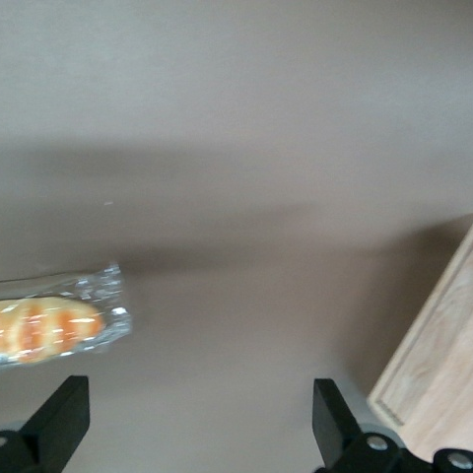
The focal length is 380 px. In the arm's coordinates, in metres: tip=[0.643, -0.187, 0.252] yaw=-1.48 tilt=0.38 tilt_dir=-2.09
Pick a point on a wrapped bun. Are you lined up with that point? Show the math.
Wrapped bun: at (22, 328)
Going straight down, the gripper lands at: (133, 203)
Error right in the picture ~ -0.121 m
Error up in the picture ~ -0.107 m
Picture right, in the arm's axes = (cos(yaw), sin(yaw)) = (cos(-1.48), sin(-1.48)) = (0.091, -0.996)
Picture up, in the arm's axes = (-sin(yaw), cos(yaw)) = (0.996, 0.091)
Move = error right * picture right + error up * picture up = -0.121 * (0.091, -0.996) + (-0.107) * (0.996, 0.091) = (-0.118, 0.111) m
Goal = tip + move = (0.643, -0.187) + (-0.118, 0.111) = (0.525, -0.076) m
Distance to move = sqrt((-0.118)**2 + 0.111**2) = 0.162 m
Lined up (within 0.02 m)? 0.162 >= 0.02, so no
